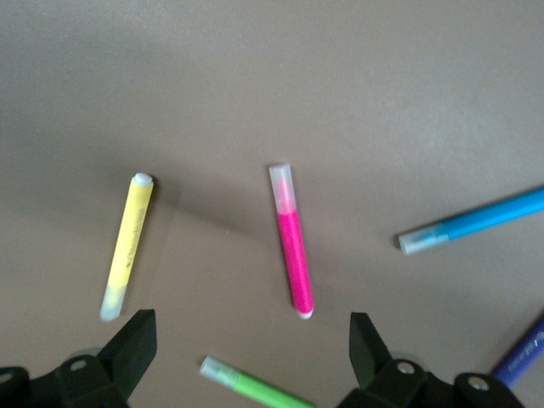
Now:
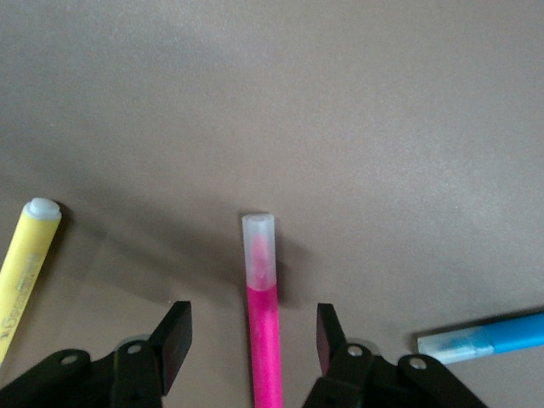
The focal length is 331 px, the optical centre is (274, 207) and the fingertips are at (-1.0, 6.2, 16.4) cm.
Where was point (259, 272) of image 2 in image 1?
[284, 202]
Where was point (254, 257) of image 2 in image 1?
[280, 193]
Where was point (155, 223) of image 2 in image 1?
[213, 178]
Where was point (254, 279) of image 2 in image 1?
[281, 207]
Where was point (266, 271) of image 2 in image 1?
[289, 201]
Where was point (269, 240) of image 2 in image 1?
[288, 180]
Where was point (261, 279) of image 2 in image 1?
[286, 206]
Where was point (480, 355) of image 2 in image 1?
[440, 242]
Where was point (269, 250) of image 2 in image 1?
[289, 187]
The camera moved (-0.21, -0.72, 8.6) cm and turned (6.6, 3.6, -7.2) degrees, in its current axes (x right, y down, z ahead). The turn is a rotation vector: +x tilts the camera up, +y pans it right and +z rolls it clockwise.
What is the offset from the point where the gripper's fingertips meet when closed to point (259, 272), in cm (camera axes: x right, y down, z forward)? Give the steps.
Same point in image 1: (284, 202)
Lens distortion: small
With the camera's turn undone = (284, 202) rotated by (-6.6, -3.6, 7.2) degrees = (261, 240)
Disparity in y = 240 - 272 = -32 px
Pixels from centre = 240 - 207 = 33 px
Depth = (focal length × move down - pixels from centre × move ahead) / disparity = (331 × (-0.72) - 33 × 8.6) / (-32) = (-238.32 - 283.8) / (-32) = -522.12 / (-32) = 16.3 cm
Right of the camera = (x - centre x) × depth / focal length = (259 - 274) × 16.3 / 331 = -0.7 cm
Down from the camera = (y - centre y) × depth / focal length = (272 - 207) × 16.3 / 331 = 3.2 cm
From the fingertips = (right, down, depth) - fingertips = (-0.7, 3.2, 16.3) - (-1.0, 6.2, 16.4) = (0.3, -3.0, -0.1) cm
If I closed now, would that point be between the fingertips? no
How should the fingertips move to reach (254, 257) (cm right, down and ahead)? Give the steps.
Same point in image 1: (280, 193)
Lens distortion: small
With the camera's turn undone = (280, 193) rotated by (-6.6, -3.6, 7.2) degrees = (259, 231)
Disparity in y = 231 - 257 = -26 px
Pixels from centre = 231 - 207 = 24 px
Depth = (focal length × move down - pixels from centre × move ahead) / disparity = (331 × (-0.72) - 24 × 8.6) / (-26) = (-238.32 - 206.4) / (-26) = -444.72 / (-26) = 17.1 cm
Right of the camera = (x - centre x) × depth / focal length = (254 - 274) × 17.1 / 331 = -1.0 cm
Down from the camera = (y - centre y) × depth / focal length = (257 - 207) × 17.1 / 331 = 2.6 cm
From the fingertips = (right, down, depth) - fingertips = (-1.0, 2.6, 17.1) - (-1.0, 6.2, 16.4) = (0.0, -3.6, 0.7) cm
If I closed now, would that point be between the fingertips? no
